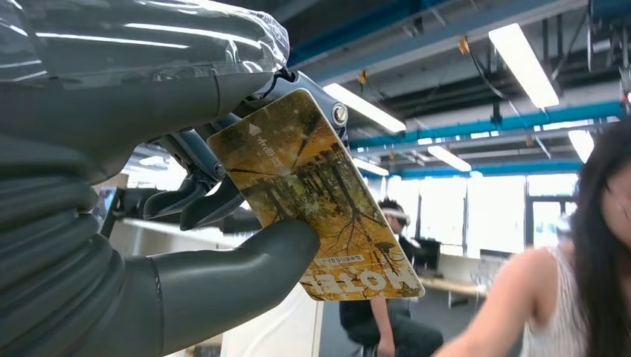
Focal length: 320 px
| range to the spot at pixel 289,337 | 57.2 cm |
